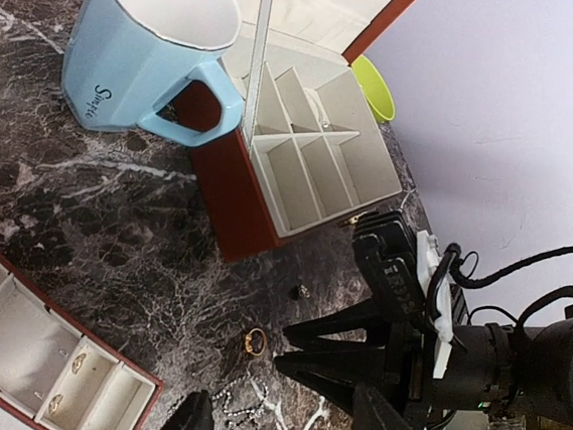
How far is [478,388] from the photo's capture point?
16.2cm

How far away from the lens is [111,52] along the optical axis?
13.5 centimetres

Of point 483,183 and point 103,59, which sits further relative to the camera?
point 483,183

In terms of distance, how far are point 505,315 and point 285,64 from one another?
0.651 meters

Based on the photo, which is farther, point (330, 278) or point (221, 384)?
point (330, 278)

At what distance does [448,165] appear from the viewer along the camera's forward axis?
2.099 ft

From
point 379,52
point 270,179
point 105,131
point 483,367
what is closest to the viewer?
point 483,367

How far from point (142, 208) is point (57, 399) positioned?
0.439 ft

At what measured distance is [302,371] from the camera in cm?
21.0

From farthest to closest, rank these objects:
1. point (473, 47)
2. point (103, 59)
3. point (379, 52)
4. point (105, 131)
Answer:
point (379, 52) > point (473, 47) > point (105, 131) > point (103, 59)

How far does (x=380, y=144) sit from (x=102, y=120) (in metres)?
0.306

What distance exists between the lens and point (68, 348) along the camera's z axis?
0.155 m

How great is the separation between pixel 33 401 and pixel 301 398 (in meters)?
0.213

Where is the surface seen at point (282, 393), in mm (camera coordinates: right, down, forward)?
(-3, 146, 259)

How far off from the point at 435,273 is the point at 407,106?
0.603 meters

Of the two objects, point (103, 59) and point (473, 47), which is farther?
point (473, 47)

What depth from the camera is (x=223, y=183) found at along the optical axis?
241mm

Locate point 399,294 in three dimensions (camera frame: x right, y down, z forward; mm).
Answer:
(53, 37, 153)

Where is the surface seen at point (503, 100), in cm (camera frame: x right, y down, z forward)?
(40.8, -21.7, 54.0)

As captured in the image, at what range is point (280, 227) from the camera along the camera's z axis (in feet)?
0.725

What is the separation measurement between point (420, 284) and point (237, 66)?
0.251 meters

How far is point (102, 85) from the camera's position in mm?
154

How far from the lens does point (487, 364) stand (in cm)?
16.4
